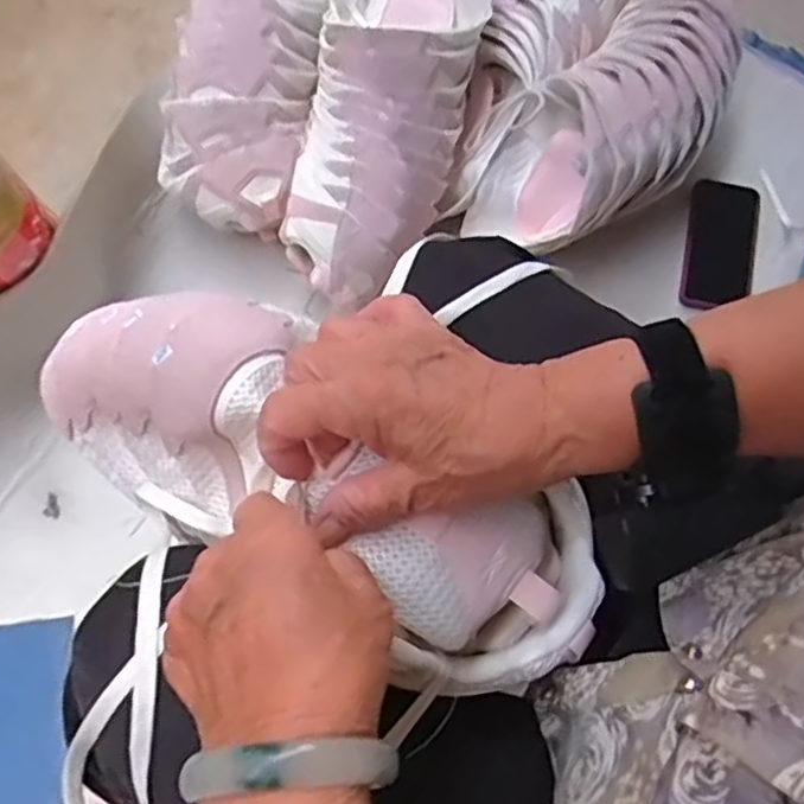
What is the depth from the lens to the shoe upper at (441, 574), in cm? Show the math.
Edges: (62, 333), (585, 647)
Physical size across the line of sight: about 28.4 cm
Size in the image = sqrt((585 - 62)^2 + (647 - 333)^2) = 610 px
Focal length: about 760 px
Depth = focal length * physical size / size in the image = 760 * 28.4 / 610 = 35.4 cm
